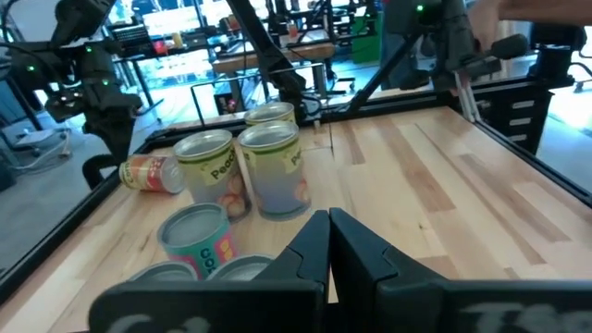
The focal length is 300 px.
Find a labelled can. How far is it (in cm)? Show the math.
Position in the image: (268, 140)
Opposite edges: (266, 122), (283, 219)
Apparent size = sqrt((283 - 266)^2 + (219 - 122)^2) = 98 px
Actual size ≈ 11.6 cm
Depth = focal length * actual size / apparent size = 300 * 11.6 / 98 = 35.5 cm
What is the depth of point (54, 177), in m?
2.644
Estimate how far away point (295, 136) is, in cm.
32.3
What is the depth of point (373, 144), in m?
0.588
